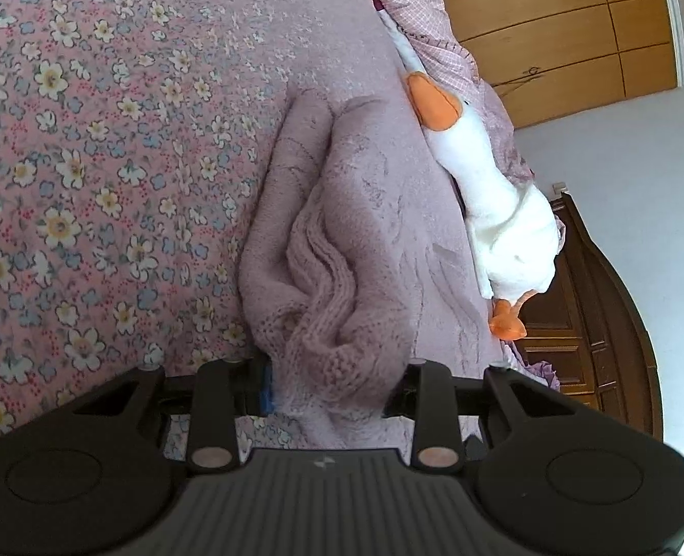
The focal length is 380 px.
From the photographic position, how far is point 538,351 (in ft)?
4.618

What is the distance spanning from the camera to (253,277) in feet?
0.458

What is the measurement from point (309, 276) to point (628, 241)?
217.0 centimetres

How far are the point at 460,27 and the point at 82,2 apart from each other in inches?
108.47

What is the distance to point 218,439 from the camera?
0.220 ft

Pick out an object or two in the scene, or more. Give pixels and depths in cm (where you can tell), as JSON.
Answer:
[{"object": "mauve cable-knit sweater", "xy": [352, 240]}, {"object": "floral-print bed", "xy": [70, 138], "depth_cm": 8.8}]

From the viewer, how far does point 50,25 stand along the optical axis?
76mm

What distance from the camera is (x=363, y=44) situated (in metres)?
0.438

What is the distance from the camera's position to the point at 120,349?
0.095 m

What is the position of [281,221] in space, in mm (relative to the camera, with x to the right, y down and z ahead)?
(-25, -23, 155)

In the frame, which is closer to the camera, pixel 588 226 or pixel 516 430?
pixel 516 430

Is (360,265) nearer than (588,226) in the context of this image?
Yes

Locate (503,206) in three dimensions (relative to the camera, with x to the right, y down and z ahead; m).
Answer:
(0.393, -0.167, 0.861)

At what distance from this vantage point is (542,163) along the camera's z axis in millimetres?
2336

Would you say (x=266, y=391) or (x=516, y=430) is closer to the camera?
(x=516, y=430)

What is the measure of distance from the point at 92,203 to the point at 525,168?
58.77 inches

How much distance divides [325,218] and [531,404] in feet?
0.327

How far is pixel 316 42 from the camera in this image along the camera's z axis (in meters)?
0.284
